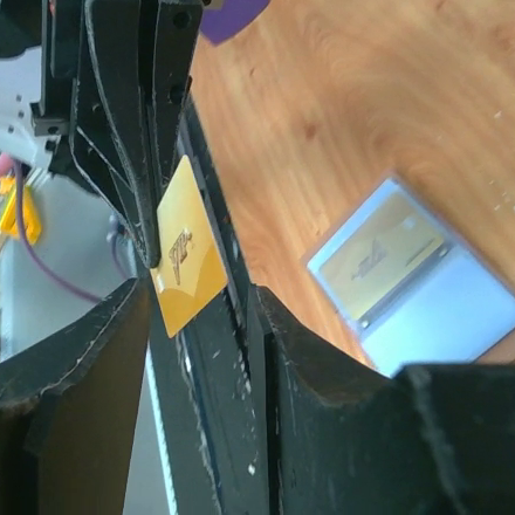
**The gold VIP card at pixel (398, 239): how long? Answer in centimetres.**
8.5

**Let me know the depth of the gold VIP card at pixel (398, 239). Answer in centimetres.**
35.1

